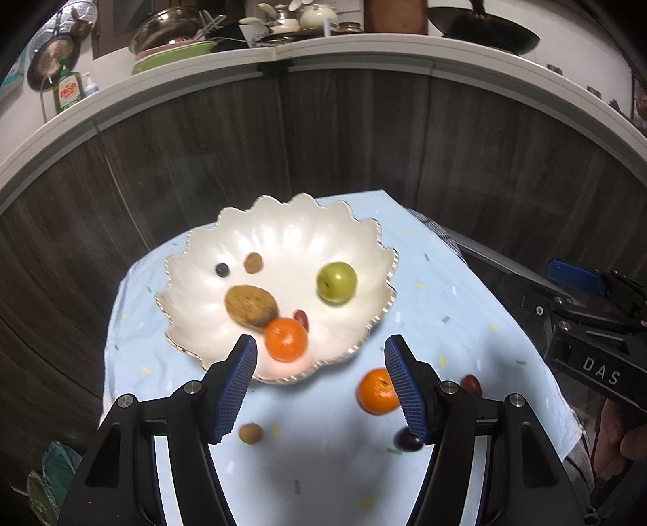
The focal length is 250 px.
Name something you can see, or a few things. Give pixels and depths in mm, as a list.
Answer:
- white scalloped bowl (202, 259): 325 mm

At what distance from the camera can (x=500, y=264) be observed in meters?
0.424

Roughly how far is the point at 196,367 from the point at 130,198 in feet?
1.171

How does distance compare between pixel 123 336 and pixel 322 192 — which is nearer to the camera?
pixel 123 336

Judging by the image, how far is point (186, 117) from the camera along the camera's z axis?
1.217 ft

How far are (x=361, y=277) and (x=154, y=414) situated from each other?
0.273m

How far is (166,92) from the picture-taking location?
30.6cm

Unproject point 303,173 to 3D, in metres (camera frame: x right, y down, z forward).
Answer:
(-0.046, -0.280, 0.649)

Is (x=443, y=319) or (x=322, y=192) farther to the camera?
(x=322, y=192)

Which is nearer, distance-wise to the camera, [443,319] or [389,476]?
[389,476]

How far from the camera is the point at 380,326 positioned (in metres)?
0.282

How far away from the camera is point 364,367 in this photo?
0.249 metres

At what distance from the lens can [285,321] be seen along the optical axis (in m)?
0.245

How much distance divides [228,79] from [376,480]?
2.289 feet

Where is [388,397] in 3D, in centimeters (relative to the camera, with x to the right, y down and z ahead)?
(6.2, 11.0, 19.6)

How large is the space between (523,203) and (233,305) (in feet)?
1.620

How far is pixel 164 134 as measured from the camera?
0.355 meters

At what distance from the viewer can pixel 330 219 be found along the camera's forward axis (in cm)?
35.3
